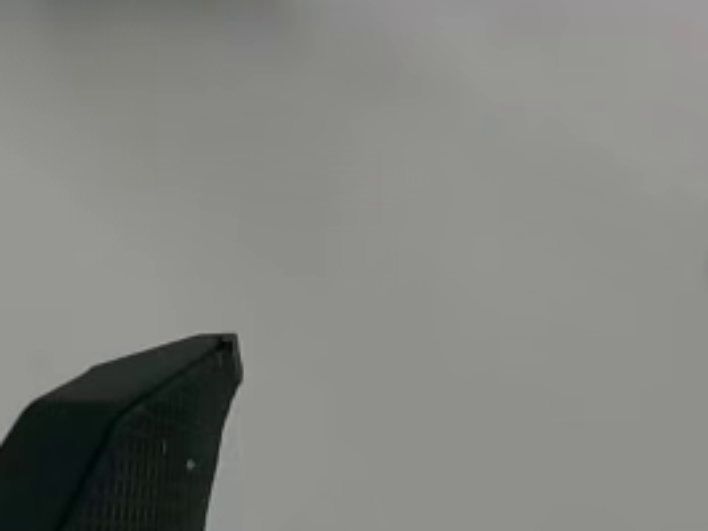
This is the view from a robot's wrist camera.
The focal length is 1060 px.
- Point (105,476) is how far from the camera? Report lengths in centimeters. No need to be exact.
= 7
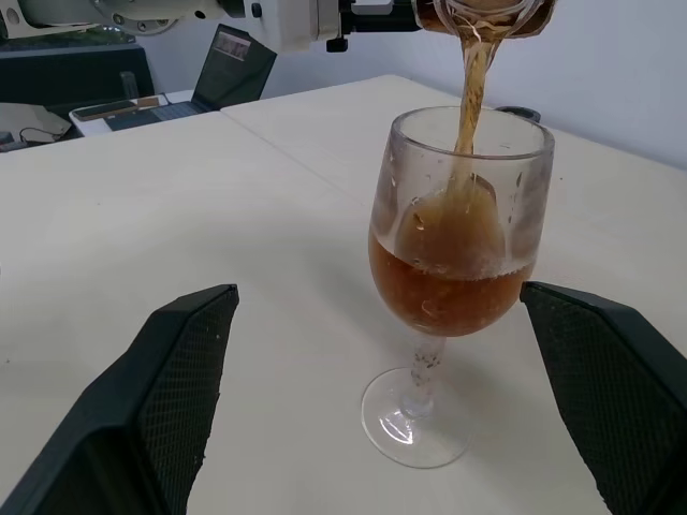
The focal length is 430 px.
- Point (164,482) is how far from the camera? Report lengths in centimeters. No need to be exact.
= 6
